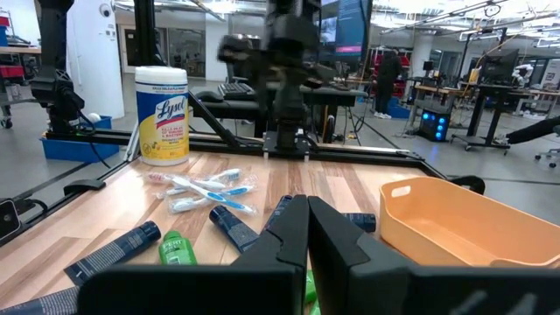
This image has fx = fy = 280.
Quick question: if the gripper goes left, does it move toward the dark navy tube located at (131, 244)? yes
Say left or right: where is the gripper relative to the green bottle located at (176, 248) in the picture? right
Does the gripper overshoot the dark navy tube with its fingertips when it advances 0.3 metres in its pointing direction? yes
